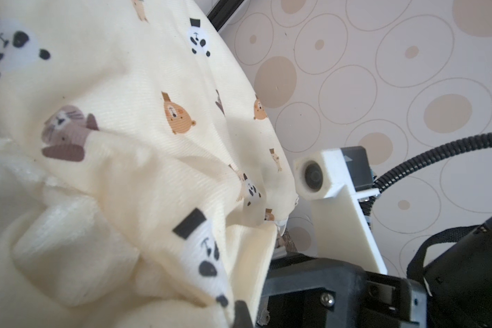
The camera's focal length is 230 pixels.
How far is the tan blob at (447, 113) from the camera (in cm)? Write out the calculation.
Real size: about 5.9 cm
Opposite edges: (439, 96), (456, 130)
Apparent size = sqrt((456 - 439)^2 + (130 - 96)^2) = 38 px
Depth = focal length * real size / apparent size = 230 * 5.9 / 38 = 35.7 cm
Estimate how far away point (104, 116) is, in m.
0.098
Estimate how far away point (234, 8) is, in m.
0.551
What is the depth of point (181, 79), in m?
0.157
